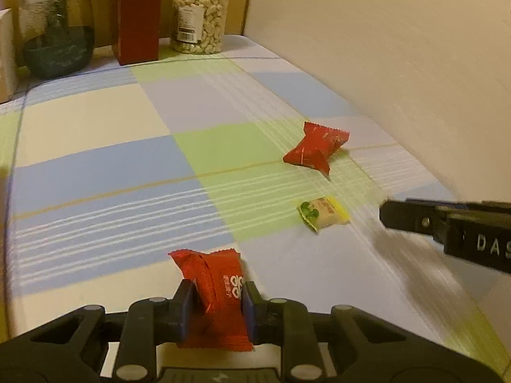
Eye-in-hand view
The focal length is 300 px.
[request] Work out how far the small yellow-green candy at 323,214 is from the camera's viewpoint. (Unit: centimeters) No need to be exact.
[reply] About 23 centimeters
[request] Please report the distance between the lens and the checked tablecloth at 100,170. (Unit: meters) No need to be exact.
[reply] About 0.25 meters
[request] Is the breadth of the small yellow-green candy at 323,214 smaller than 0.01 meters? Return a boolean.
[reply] False
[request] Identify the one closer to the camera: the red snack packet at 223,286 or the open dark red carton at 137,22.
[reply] The red snack packet
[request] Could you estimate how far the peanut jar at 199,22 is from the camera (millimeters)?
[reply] About 429 millimeters
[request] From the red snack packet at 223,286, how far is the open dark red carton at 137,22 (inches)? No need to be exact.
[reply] About 17 inches
